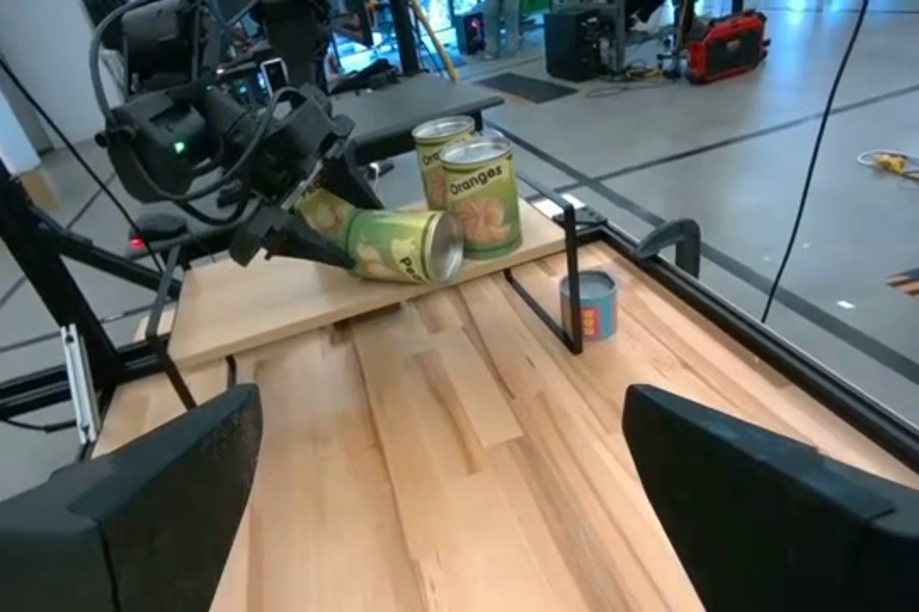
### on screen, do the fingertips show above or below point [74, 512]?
In the photo, the fingertips are above point [74, 512].

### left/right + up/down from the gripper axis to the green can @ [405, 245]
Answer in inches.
It's 0.2 in left and 2.4 in down.

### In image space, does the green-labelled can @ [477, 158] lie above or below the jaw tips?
The green-labelled can @ [477, 158] appears above the jaw tips in the picture.

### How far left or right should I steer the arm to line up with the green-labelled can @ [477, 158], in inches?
2.3 in right, approximately.

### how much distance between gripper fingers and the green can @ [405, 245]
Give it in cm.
About 38.5 cm.

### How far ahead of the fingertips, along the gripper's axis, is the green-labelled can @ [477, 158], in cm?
Approximately 41.1 cm.

